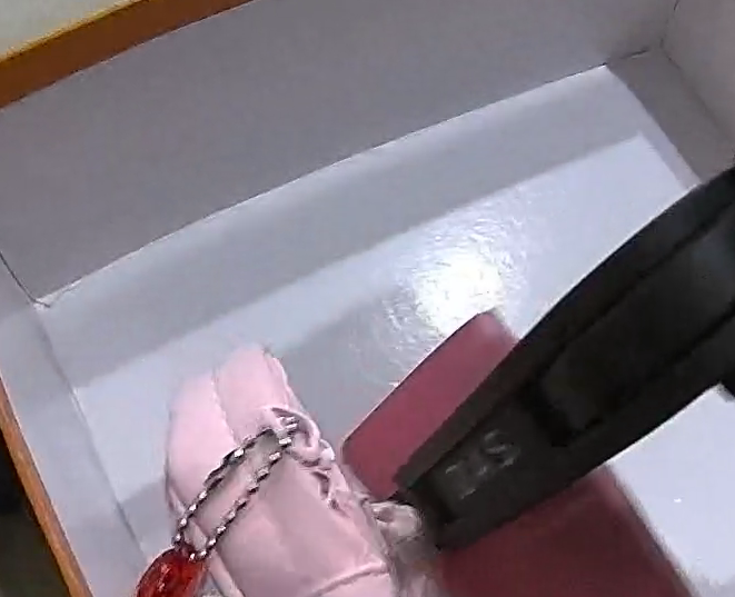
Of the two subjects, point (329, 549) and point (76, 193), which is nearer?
point (329, 549)

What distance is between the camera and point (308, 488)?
13.2 centimetres

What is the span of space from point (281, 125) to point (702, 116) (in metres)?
0.181

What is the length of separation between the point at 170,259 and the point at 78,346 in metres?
0.046

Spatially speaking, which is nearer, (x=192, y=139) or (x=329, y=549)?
(x=329, y=549)

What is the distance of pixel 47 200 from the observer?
0.237m

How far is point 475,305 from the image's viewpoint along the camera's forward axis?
0.282 m

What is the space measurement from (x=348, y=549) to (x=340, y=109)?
0.186 metres

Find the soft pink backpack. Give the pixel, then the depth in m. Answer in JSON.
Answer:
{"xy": [326, 573], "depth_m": 0.123}

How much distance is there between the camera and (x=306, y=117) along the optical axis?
0.901 ft

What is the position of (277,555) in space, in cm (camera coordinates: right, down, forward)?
(-1.4, 4.0, 12.5)

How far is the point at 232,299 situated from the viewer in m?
0.284

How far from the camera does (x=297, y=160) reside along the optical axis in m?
0.295

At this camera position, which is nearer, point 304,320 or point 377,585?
point 377,585

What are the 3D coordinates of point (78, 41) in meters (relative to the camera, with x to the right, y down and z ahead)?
(-0.072, -0.067, 0.194)

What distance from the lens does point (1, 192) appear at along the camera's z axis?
22.1 centimetres

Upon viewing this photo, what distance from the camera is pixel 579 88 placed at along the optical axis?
33.3 centimetres

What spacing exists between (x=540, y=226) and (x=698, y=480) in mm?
107
